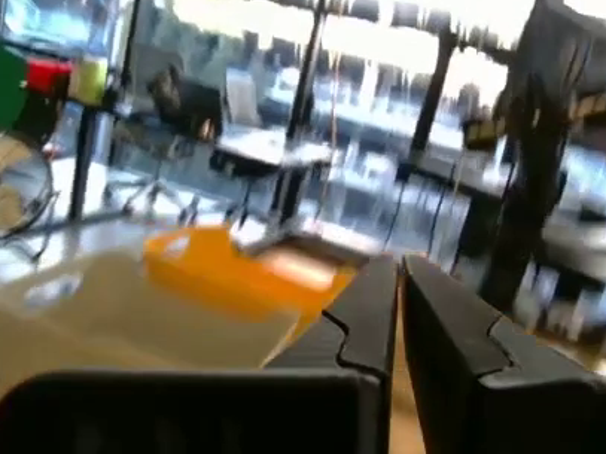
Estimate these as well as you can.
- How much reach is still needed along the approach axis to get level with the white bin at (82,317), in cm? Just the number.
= 25.8
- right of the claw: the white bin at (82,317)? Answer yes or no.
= No.
